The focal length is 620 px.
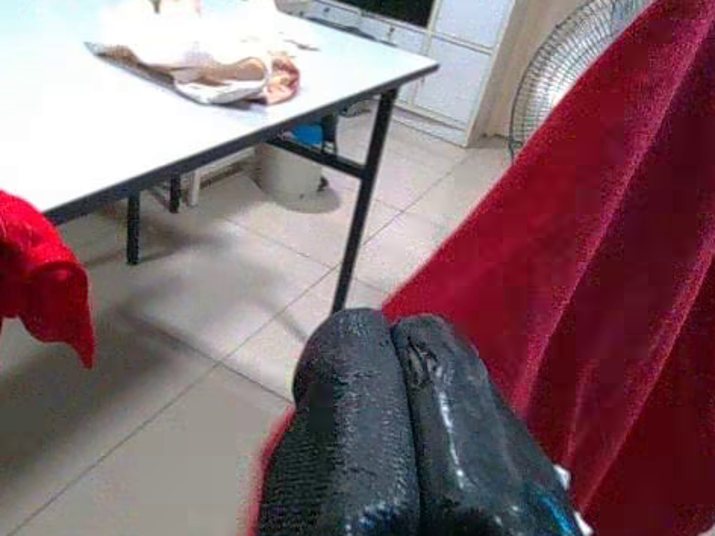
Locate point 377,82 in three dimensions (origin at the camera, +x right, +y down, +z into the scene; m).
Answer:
(0.029, -0.270, 0.899)

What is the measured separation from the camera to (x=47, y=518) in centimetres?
95.2

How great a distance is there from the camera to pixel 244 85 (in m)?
0.655

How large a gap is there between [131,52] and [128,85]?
73 millimetres

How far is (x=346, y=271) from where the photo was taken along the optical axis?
52.57 inches

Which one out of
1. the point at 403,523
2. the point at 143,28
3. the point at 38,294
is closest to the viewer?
the point at 403,523

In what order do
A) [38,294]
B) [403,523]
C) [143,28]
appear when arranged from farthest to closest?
[143,28], [38,294], [403,523]

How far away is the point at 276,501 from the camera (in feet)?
0.195

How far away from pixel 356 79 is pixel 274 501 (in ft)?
2.862

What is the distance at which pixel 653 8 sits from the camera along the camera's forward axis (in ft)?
0.481

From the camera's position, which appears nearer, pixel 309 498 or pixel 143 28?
pixel 309 498

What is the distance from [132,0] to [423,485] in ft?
2.782

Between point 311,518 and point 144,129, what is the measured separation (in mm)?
562

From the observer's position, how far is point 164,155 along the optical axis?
52.0 cm

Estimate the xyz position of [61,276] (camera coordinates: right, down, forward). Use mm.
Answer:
(-174, 5, 350)

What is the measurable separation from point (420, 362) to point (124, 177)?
441mm

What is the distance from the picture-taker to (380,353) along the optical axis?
7.6 cm

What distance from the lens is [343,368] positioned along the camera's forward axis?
7.0cm

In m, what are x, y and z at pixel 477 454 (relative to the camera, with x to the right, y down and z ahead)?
(0.012, 0.019, 0.062)

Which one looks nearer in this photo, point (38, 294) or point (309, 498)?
point (309, 498)

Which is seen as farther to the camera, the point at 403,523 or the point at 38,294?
the point at 38,294

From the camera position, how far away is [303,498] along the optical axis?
57 millimetres

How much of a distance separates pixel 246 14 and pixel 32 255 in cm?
71.3
